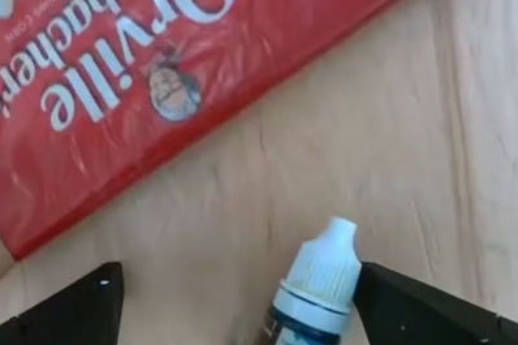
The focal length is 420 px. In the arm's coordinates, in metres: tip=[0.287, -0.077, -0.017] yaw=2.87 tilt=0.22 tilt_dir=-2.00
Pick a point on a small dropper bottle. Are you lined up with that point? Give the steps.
Small dropper bottle: at (302, 337)
Spot straight below the gripper: (238, 278)
Offset right in the image ~ 0.012 m
Offset up in the image ~ -0.008 m
Image right, in the arm's axes = (cos(yaw), sin(yaw)) = (cos(2.87), sin(2.87)) = (-0.963, 0.268)
Image up, in the arm's axes = (-sin(yaw), cos(yaw)) = (-0.268, -0.963)
Move = offset right * image right + offset up * image up = 0.012 * (-0.963, 0.268) + (-0.008) * (-0.268, -0.963) = (-0.009, 0.011) m
Goal = tip + move = (0.287, -0.077) + (-0.009, 0.011) = (0.278, -0.066) m
Distance to move = sqrt((-0.009)**2 + 0.011**2) = 0.014 m
Lined up (within 0.02 m)? 0.014 < 0.02, so yes
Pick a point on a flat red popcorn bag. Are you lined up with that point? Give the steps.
Flat red popcorn bag: at (40, 83)
Spot straight below the gripper: (238, 278)
Offset right in the image ~ -0.041 m
Offset up in the image ~ 0.046 m
Image right, in the arm's axes = (cos(yaw), sin(yaw)) = (cos(2.87), sin(2.87)) = (-0.963, 0.268)
Image up, in the arm's axes = (-sin(yaw), cos(yaw)) = (-0.268, -0.963)
Move = offset right * image right + offset up * image up = -0.041 * (-0.963, 0.268) + 0.046 * (-0.268, -0.963) = (0.027, -0.055) m
Goal = tip + move = (0.287, -0.077) + (0.027, -0.055) = (0.314, -0.132) m
Distance to move = sqrt(0.027**2 + (-0.055)**2) = 0.061 m
Lined up (within 0.02 m)? 0.061 >= 0.02, so no
